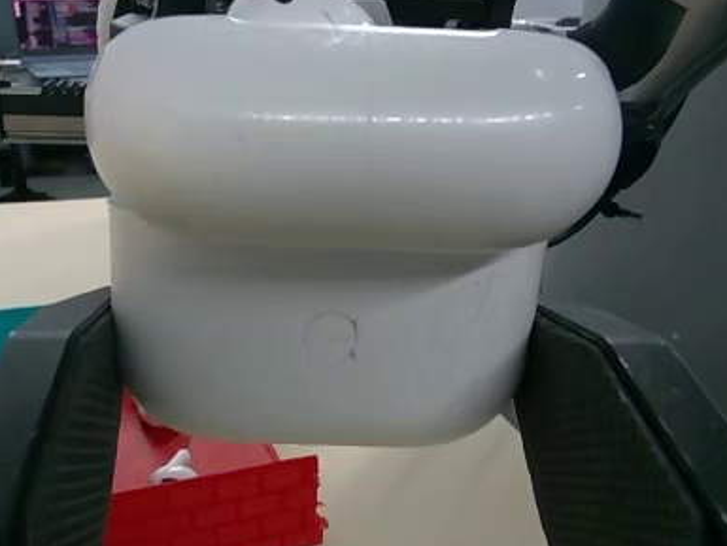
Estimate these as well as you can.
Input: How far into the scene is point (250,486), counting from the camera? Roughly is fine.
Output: about 9in
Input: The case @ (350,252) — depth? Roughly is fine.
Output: about 3in
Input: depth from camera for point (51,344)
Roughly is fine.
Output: about 3in
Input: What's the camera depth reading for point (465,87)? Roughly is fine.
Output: about 3in
